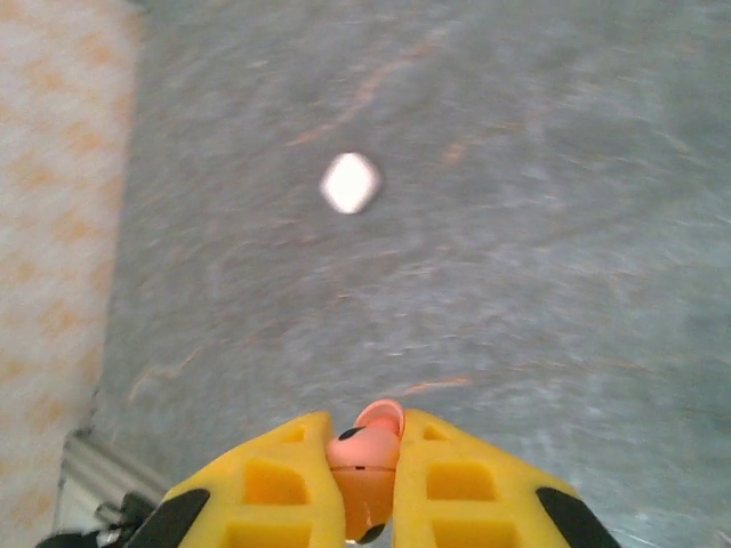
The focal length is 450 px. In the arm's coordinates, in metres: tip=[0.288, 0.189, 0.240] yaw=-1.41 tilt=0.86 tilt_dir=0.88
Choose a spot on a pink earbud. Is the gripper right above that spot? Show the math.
Pink earbud: at (366, 446)
Spot straight below the gripper: (596, 372)
Error right in the picture: about 0.010 m, ignoring height (the point only appears left of the landing spot because of the viewpoint)
Error up in the picture: about 0.003 m
Picture right, in the arm's axes = (cos(yaw), sin(yaw)) = (cos(-1.41), sin(-1.41)) = (0.160, -0.987)
Picture up, in the arm's axes = (-sin(yaw), cos(yaw)) = (0.987, 0.160)
Move = error right * picture right + error up * picture up = 0.010 * (0.160, -0.987) + 0.003 * (0.987, 0.160) = (0.005, -0.009) m
Target = tip + move = (0.288, 0.189) + (0.005, -0.009) = (0.293, 0.180) m
Distance to move = sqrt(0.005^2 + (-0.009)^2) = 0.010 m
Lined up (within 0.02 m)? 0.010 < 0.02, so yes
